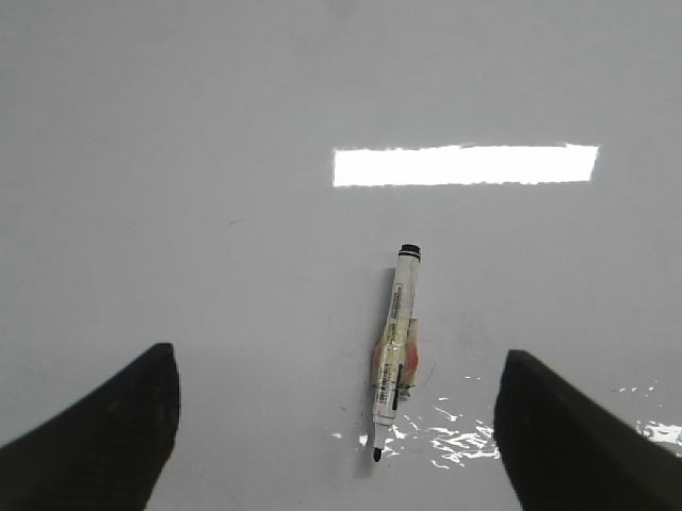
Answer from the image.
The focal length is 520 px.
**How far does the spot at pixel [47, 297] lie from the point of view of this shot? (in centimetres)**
Roughly 34.6 cm

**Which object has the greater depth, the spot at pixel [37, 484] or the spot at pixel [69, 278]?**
The spot at pixel [69, 278]

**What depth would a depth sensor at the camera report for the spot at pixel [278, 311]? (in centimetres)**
Roughly 35.6 cm

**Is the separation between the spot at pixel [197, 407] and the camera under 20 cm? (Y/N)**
N

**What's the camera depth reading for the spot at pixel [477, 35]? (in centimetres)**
Roughly 42.8 cm

